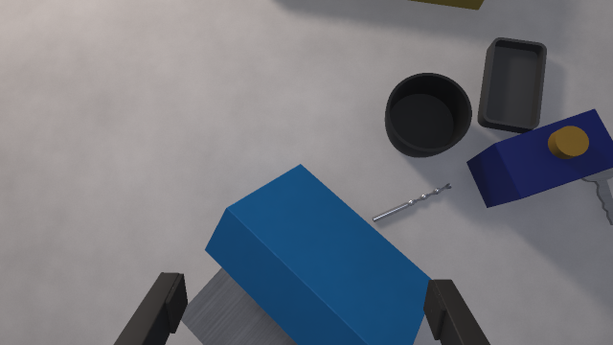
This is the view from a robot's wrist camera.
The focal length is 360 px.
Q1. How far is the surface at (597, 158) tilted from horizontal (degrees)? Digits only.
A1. 0

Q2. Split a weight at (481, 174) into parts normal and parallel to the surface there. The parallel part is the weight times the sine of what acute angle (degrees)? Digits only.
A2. 90

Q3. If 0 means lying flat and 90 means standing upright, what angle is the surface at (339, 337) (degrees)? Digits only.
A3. 41

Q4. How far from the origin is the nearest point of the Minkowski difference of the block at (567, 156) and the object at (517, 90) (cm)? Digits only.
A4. 0.5

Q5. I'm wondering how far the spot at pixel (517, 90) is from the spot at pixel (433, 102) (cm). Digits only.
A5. 6.3

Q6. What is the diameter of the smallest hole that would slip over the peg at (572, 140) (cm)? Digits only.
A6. 1.7

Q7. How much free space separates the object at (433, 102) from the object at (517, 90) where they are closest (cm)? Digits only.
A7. 1.7

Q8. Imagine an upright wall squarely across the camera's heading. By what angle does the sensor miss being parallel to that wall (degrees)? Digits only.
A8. 77

